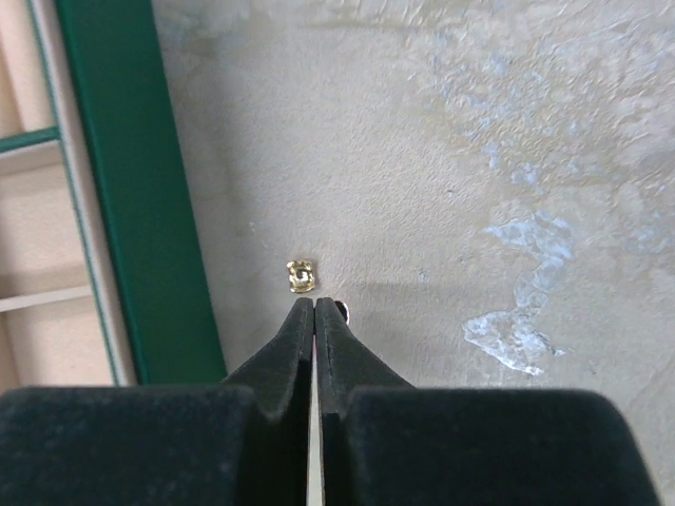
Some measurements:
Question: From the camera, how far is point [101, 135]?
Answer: Approximately 12.0 cm.

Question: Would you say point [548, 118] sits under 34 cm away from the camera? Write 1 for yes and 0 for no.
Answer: 1

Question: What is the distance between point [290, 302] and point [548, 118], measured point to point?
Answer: Approximately 11.4 cm.

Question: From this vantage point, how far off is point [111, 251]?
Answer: Approximately 11.9 cm.

